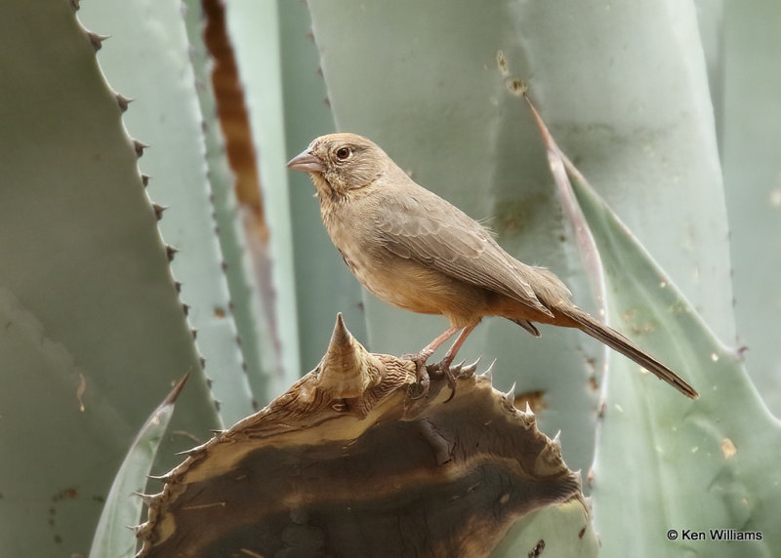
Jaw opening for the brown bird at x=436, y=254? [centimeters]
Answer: ~6.9 cm
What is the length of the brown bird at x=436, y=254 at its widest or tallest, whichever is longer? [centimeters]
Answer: ~21.0 cm
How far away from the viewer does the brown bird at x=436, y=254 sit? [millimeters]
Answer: ~644 mm
